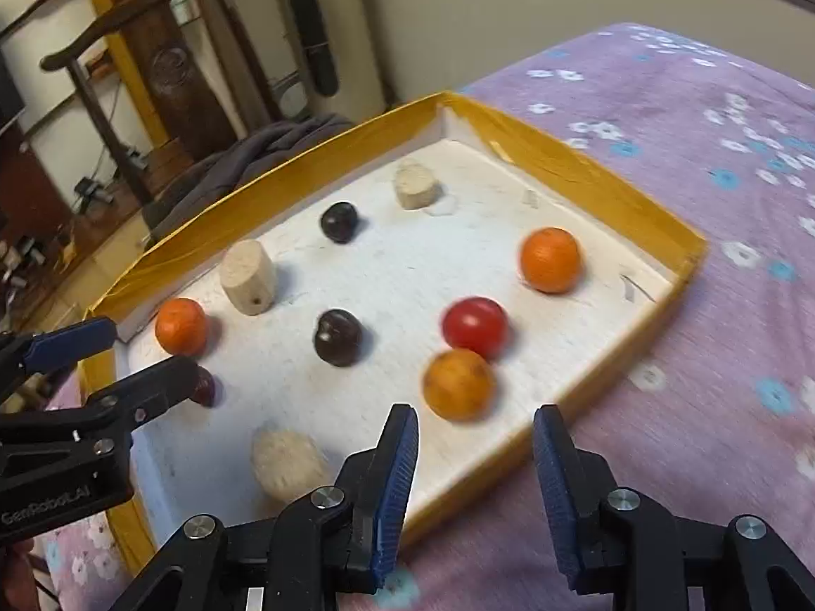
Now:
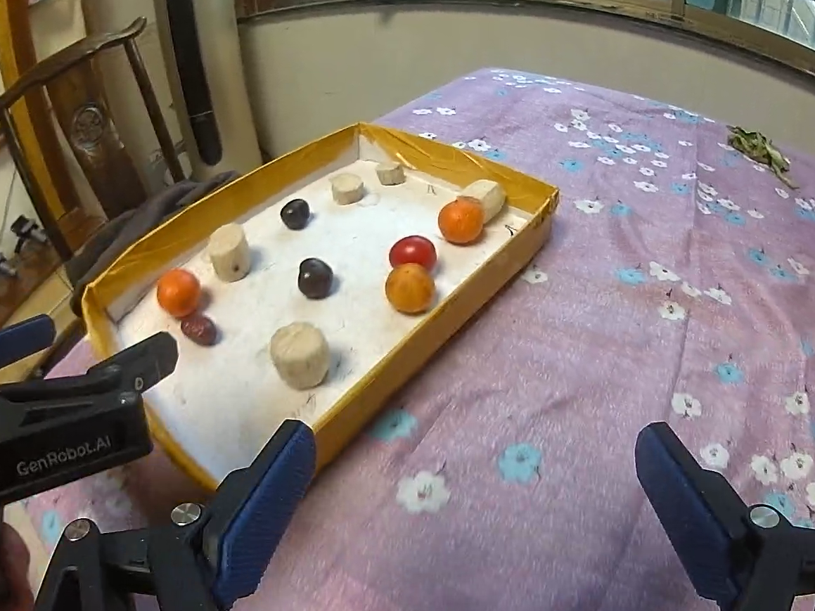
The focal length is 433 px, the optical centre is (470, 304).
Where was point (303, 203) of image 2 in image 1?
[350, 209]
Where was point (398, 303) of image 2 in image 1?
[436, 406]
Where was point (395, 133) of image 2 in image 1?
[489, 112]
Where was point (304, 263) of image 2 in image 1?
[326, 316]
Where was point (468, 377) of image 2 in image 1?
[509, 539]
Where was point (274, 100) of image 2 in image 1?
[397, 34]
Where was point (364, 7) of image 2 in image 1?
out of view
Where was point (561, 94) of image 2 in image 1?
[714, 69]
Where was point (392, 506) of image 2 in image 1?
out of view
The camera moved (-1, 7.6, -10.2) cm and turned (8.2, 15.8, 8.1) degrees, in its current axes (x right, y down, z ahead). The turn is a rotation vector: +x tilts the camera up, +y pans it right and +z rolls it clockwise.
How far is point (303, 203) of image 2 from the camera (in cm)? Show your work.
In image 1: (350, 209)
Lens distortion: too large to triangulate
Estimated depth ≈ 33.4 cm
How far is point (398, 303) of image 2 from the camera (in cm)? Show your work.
In image 1: (436, 406)
Lens distortion: small
With the camera's turn undone = (436, 406) rotated by (-8.2, -15.8, -8.1) degrees = (327, 496)
Parallax in y = 496 - 303 = 193 px
Pixels from centre = 496 - 304 = 192 px
Depth = (focal length × move down - pixels from centre × move ahead) / parallax = (433 × 7.6 - 192 × (-10.2)) / 193 = (3290.8 - (-1958.4)) / 193 = 5249.2 / 193 = 27.2 cm
